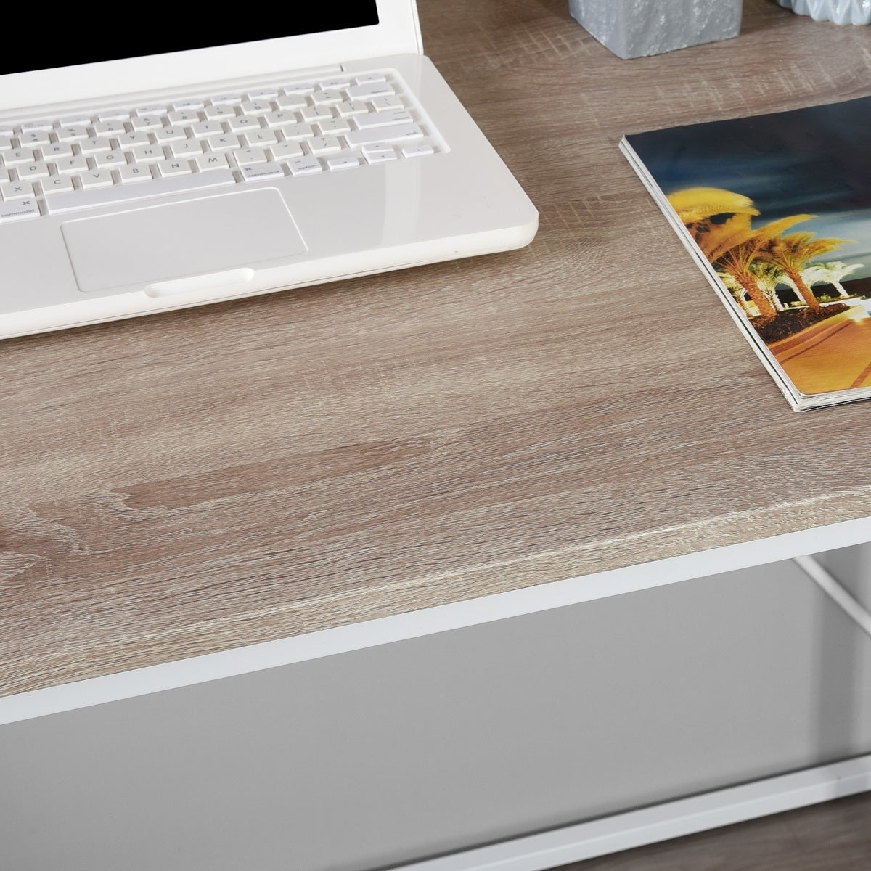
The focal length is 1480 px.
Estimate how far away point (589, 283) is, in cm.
69.9
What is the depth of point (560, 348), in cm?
66.3
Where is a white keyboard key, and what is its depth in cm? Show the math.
Location: (136, 191)
Edge pixels: (45, 205), (231, 177)
Apparent span = sqrt((231 - 45)**2 + (205 - 177)**2) = 188 px
Actual span ~ 9.1 cm
Depth = focal length * actual span / apparent span = 1480 * 9.1 / 188 = 71.6 cm
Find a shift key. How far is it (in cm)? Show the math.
Location: (383, 134)
Edge pixels: (345, 138), (422, 130)
Apparent span = sqrt((422 - 345)**2 + (138 - 130)**2) = 77 px
Actual span ~ 3.8 cm
Depth = focal length * actual span / apparent span = 1480 * 3.8 / 77 = 73.0 cm
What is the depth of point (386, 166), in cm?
72.7
